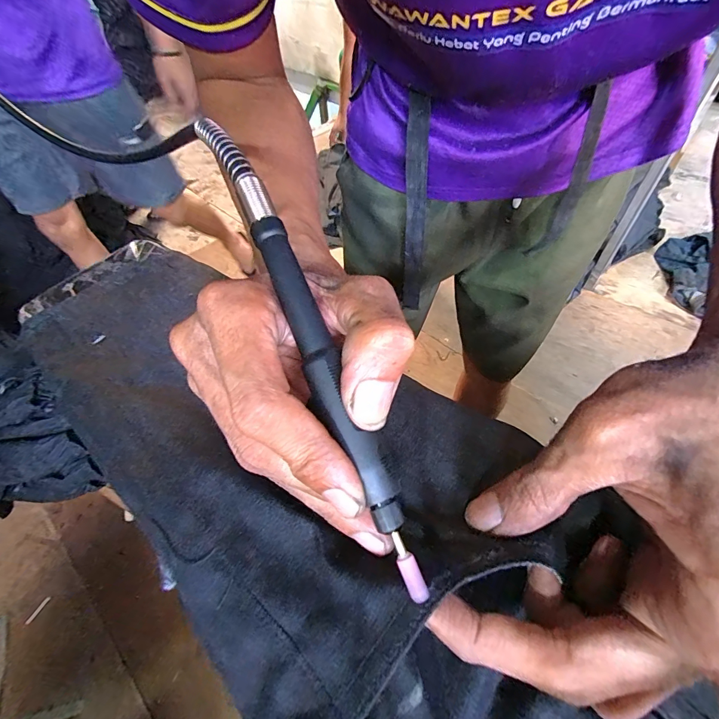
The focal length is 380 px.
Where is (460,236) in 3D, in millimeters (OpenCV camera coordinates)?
(130, -159, 493)

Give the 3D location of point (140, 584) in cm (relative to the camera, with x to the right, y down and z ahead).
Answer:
(-58.6, 60.2, 102.6)

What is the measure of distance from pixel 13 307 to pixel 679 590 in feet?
6.453

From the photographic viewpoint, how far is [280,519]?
0.166 metres

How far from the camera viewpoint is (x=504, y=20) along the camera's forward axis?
21.3 cm

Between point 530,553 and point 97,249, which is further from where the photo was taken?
point 97,249

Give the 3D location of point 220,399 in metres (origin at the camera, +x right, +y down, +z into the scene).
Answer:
(-0.052, 0.015, 0.142)

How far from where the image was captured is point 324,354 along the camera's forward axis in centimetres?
14.3

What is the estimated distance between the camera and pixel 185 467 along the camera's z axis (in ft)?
0.609

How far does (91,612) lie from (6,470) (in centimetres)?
66.2

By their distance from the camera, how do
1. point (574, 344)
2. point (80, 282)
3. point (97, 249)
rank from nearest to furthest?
point (80, 282) < point (97, 249) < point (574, 344)

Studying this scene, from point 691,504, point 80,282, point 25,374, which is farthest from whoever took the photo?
point 25,374

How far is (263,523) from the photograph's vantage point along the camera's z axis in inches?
6.57

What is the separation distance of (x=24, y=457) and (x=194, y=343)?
0.600m

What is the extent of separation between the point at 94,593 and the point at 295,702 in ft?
3.955

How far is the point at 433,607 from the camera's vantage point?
132 millimetres

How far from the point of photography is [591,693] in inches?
4.47

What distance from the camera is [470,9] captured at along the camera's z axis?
0.208 metres

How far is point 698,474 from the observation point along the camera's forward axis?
4.39 inches

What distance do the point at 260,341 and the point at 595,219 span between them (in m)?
0.495

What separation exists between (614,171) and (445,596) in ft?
1.594

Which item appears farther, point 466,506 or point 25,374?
point 25,374

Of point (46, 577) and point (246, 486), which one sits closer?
point (246, 486)
